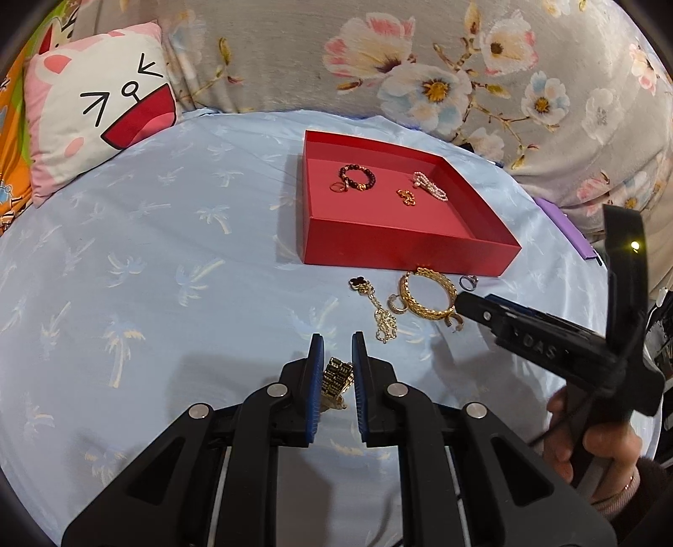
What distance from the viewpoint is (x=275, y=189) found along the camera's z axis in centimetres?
30.4

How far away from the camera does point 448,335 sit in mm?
204

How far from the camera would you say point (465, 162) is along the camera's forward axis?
1.603 ft

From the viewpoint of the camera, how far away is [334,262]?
0.229m

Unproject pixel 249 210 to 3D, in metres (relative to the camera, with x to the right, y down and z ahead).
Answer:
(-0.095, -0.069, 0.265)

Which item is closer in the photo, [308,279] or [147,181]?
[308,279]

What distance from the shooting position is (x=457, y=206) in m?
0.366

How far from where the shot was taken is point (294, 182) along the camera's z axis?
12.81 inches

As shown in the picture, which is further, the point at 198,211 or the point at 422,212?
the point at 422,212

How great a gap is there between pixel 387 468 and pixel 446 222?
0.310 meters

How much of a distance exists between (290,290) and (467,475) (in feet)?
0.587

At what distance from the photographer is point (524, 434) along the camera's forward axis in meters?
0.142

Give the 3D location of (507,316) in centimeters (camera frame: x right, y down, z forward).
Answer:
(9.7, 2.4, 12.2)

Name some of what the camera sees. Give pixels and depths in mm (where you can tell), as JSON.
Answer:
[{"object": "gold chain bracelet", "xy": [335, 378]}, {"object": "blue sheet", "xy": [168, 273], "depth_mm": 186}]

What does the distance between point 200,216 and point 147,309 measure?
0.400ft

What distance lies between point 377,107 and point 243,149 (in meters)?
0.345

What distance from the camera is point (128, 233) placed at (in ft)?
0.667

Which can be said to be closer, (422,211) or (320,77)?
(422,211)
